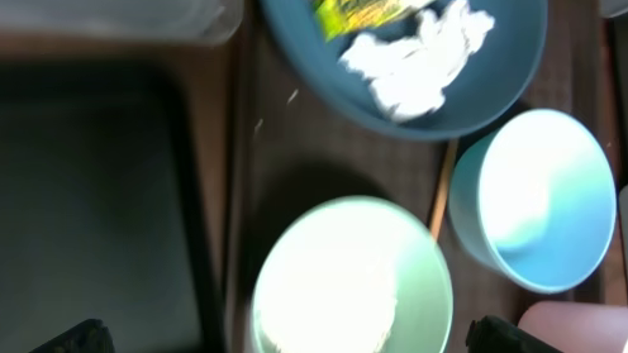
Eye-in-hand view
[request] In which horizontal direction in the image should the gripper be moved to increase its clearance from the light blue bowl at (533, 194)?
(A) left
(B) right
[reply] A
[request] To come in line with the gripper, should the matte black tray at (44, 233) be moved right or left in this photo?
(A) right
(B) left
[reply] A
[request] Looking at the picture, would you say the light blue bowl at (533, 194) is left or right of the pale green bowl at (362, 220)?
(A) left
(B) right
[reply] B
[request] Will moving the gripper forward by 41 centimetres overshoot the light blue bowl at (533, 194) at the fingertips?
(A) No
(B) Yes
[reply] B
